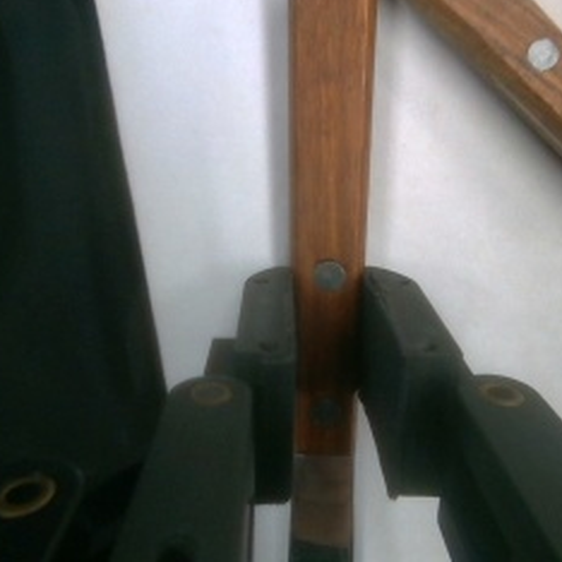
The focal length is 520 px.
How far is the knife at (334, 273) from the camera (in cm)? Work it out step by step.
Actual size ~ 1.1 cm
Endpoints: (294, 273), (361, 273)
Apparent size = 361 - 294 = 67 px
Distance = focal length * actual size / apparent size = 520 * 1.1 / 67 = 8.5 cm
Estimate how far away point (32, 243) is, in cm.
11.6
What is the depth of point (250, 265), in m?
0.114
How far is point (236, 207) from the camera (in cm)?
11.3
